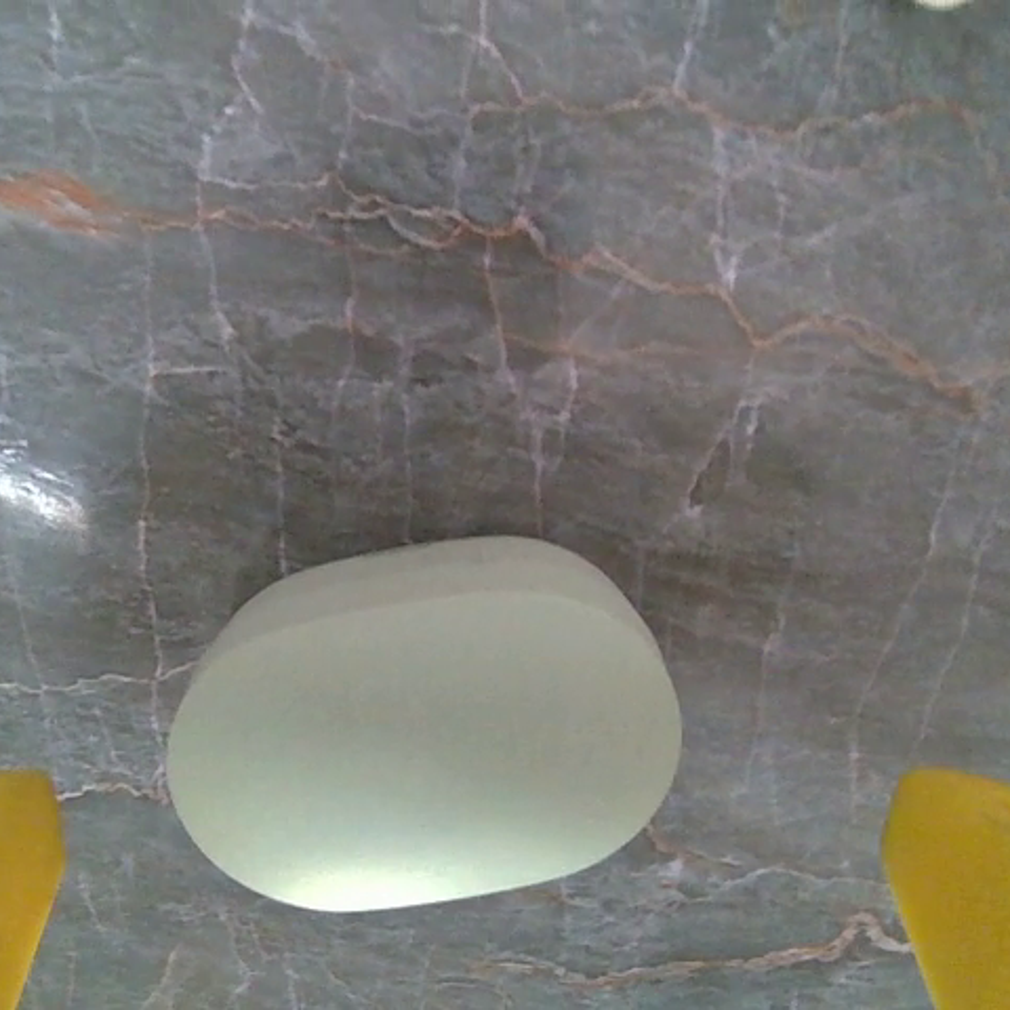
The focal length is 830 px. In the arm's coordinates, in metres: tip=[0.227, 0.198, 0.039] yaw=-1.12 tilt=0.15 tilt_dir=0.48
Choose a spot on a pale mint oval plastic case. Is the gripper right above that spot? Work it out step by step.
Pale mint oval plastic case: at (421, 726)
Spot straight below the gripper: (472, 803)
Error right in the image ≈ -0.006 m
Error up in the image ≈ 0.011 m
Image right, in the arm's axes = (cos(yaw), sin(yaw)) = (cos(-1.12), sin(-1.12)) = (0.436, -0.900)
Image up, in the arm's axes = (-sin(yaw), cos(yaw)) = (0.900, 0.436)
Move = error right × image right + error up × image up = -0.006 × (0.436, -0.900) + 0.011 × (0.900, 0.436) = (0.007, 0.010) m
Goal = tip + move = (0.227, 0.198) + (0.007, 0.010) = (0.234, 0.208) m
Distance to move = √(0.007² + 0.010²) = 0.012 m
Lined up (within 0.02 m)? 0.012 < 0.02, so yes
